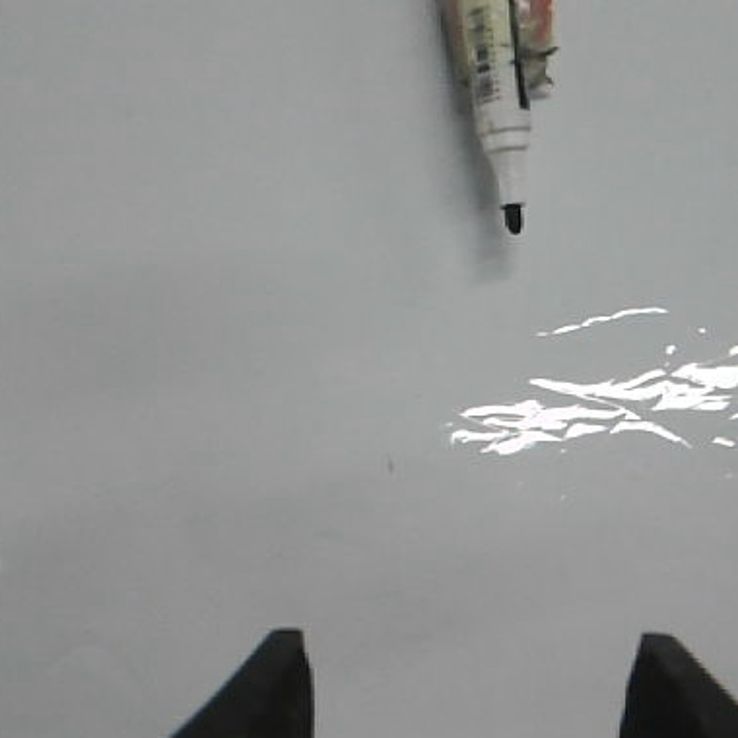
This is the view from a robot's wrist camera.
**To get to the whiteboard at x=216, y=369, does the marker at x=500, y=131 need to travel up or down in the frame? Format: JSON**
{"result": "down"}

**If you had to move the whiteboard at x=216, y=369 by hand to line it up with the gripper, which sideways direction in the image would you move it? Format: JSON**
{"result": "right"}

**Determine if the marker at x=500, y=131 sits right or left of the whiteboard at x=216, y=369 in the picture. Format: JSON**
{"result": "right"}

